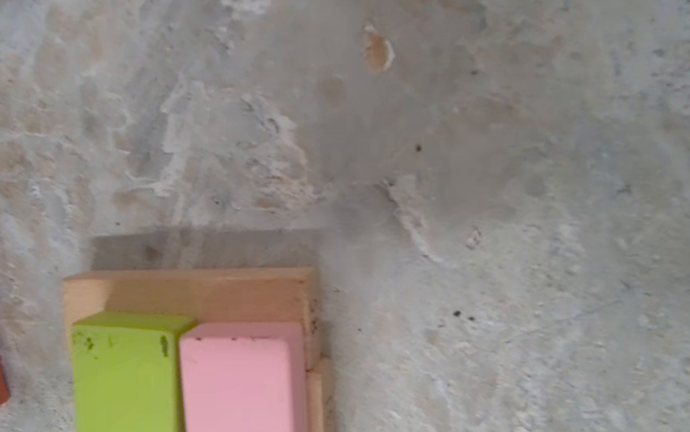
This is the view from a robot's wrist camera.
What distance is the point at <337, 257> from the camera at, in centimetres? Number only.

15.7

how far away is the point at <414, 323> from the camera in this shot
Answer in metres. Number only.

0.154

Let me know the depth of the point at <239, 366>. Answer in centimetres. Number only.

13.4

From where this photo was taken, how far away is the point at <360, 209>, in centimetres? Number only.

15.5

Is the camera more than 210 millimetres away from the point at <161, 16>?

nope

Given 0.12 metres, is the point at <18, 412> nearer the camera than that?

nope

